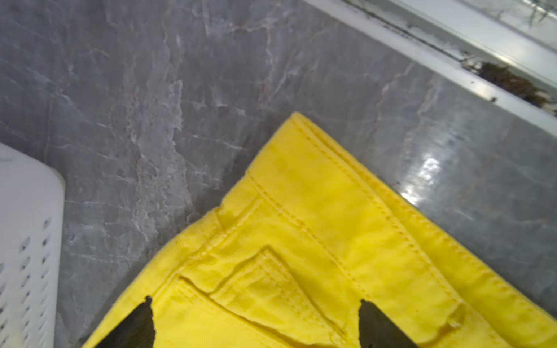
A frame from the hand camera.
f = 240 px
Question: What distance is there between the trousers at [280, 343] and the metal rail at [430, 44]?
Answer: 150 mm

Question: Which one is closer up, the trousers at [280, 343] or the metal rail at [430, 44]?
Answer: the metal rail

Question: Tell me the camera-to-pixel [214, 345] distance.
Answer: 141 mm

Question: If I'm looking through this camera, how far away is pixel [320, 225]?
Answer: 112 mm

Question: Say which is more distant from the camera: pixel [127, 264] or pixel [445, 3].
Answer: pixel [127, 264]

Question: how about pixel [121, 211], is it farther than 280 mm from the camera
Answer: no

